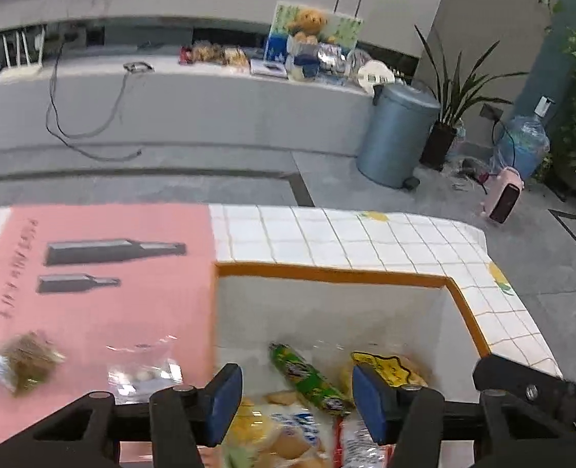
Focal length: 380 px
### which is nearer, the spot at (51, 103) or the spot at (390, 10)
the spot at (51, 103)

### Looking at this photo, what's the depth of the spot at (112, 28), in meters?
1.31 m

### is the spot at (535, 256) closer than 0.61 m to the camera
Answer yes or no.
no

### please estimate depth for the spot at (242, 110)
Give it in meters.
1.40 m

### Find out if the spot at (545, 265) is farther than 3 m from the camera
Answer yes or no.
no

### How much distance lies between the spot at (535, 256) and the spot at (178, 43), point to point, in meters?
1.75 m

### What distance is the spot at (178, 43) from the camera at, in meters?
1.44 m

